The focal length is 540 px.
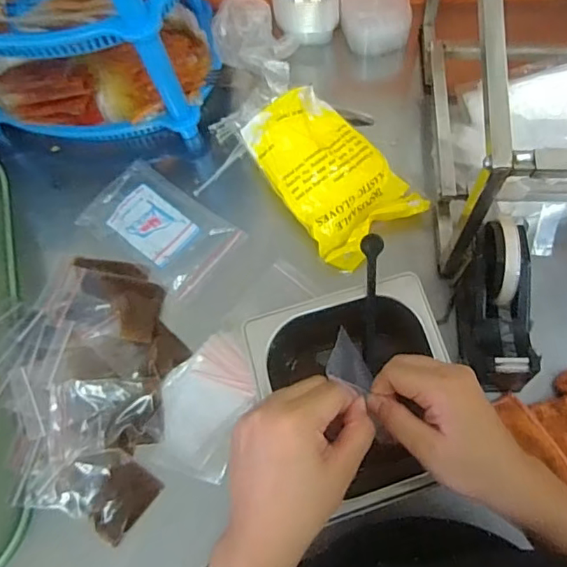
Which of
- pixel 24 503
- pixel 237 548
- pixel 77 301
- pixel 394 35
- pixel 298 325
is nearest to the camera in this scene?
pixel 237 548

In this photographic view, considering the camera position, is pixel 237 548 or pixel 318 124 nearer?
pixel 237 548

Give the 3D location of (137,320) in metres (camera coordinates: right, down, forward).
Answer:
(-0.142, 0.037, 0.577)

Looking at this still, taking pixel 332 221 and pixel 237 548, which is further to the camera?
pixel 332 221

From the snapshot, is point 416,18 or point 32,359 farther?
point 416,18

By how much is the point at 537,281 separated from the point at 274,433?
0.392 metres

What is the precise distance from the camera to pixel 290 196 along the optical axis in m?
0.574

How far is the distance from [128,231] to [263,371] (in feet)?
0.799

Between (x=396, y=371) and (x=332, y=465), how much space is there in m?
0.072

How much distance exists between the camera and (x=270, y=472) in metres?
0.316

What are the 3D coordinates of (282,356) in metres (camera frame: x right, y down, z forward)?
(0.002, 0.063, 0.475)

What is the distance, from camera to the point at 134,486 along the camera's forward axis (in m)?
0.541

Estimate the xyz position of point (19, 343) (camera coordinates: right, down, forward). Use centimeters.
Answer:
(-24.8, 5.7, 57.1)

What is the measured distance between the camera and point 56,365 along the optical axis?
0.558 m

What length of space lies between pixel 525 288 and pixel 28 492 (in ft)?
1.601

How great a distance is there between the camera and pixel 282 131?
57.2 centimetres

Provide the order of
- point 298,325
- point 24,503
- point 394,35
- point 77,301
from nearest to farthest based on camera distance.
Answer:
1. point 298,325
2. point 24,503
3. point 77,301
4. point 394,35

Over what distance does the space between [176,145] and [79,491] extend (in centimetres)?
37.9

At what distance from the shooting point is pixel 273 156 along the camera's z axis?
57.9 centimetres

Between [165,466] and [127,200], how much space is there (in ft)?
0.917

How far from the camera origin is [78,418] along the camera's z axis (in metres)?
0.547

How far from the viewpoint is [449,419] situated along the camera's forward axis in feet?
1.063

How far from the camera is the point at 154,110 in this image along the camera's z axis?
2.063ft
